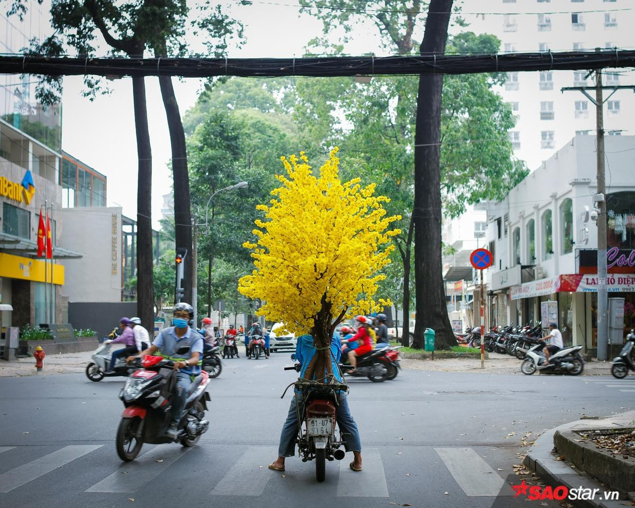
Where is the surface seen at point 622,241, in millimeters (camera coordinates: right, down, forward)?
(11216, -477, 29266)

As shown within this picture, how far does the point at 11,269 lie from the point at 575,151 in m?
25.7

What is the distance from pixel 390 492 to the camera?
734cm

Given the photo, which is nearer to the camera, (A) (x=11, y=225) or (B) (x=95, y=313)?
(A) (x=11, y=225)

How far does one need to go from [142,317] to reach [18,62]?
18.8 metres

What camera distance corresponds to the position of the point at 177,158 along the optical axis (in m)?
35.2

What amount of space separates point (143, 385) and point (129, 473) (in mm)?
1042

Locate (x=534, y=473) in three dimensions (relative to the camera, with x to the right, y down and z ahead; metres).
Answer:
(2.23, 2.26, 8.17)

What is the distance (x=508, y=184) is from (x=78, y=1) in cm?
2595

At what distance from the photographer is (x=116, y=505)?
681 cm

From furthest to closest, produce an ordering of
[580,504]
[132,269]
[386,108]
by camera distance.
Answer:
[132,269] > [386,108] > [580,504]

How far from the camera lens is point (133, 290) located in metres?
73.8

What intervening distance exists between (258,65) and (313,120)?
42443 mm

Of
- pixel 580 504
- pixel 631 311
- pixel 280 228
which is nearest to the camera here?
pixel 580 504

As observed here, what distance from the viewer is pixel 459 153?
40.3 metres

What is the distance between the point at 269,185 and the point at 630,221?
24410mm

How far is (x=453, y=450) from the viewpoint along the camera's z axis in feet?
31.8

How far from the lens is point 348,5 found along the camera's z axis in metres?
46.1

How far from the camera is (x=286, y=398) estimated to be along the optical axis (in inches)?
611

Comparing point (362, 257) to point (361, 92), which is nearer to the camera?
point (362, 257)

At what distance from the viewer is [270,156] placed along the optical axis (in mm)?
58812

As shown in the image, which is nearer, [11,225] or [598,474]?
[598,474]

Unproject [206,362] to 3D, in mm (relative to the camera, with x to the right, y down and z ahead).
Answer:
(-2912, 2857, 20875)
